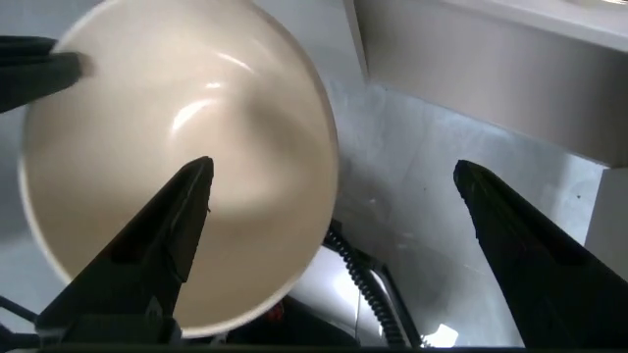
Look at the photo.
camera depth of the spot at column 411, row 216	686 mm
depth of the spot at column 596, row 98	477 mm
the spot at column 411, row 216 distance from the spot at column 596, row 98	362 mm
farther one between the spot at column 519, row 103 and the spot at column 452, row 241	the spot at column 452, row 241
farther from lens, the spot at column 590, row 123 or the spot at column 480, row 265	the spot at column 480, row 265
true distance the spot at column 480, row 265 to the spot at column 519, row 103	336 mm
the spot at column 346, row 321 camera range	459 mm
